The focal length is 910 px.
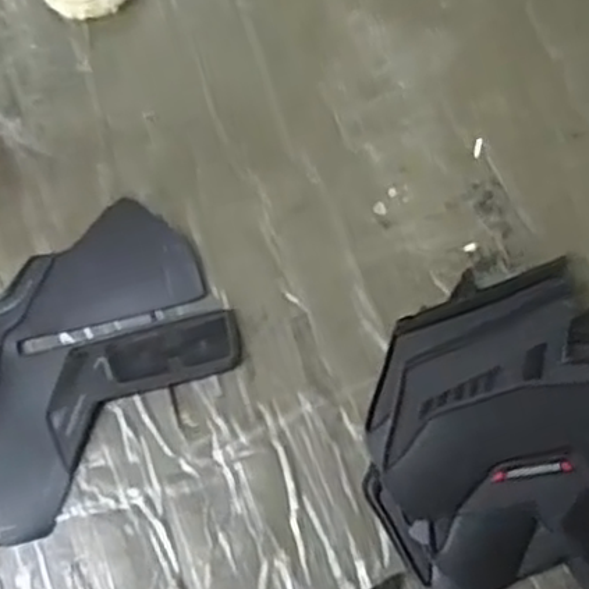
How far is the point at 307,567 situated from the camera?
491 millimetres

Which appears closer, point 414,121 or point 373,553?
point 373,553

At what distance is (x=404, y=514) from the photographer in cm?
48.2

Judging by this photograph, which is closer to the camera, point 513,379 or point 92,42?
point 513,379

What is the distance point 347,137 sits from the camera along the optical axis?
1.835 feet

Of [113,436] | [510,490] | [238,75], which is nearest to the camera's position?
[510,490]

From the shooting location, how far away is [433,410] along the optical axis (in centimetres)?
48.2

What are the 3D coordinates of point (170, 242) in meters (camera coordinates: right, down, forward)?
(-0.073, -0.031, 0.551)

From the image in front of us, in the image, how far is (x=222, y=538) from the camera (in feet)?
1.638

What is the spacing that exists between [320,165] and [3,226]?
19.1 cm

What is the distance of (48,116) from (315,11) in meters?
0.180

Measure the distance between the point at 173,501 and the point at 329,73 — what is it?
27.4 cm

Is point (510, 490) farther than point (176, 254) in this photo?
No

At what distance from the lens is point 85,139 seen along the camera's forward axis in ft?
1.877

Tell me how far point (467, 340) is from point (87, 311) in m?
0.220

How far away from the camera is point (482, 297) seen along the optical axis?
50.4 centimetres

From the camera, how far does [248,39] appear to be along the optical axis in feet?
1.910

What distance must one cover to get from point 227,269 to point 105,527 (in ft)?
0.518

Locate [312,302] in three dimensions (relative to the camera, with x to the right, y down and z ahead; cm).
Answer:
(1.1, 0.5, 53.4)

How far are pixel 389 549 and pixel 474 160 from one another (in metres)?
0.235

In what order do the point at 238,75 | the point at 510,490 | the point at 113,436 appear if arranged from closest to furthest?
the point at 510,490
the point at 113,436
the point at 238,75

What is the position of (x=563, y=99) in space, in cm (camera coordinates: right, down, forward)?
(16.8, -12.2, 55.8)

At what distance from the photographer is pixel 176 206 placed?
556 mm
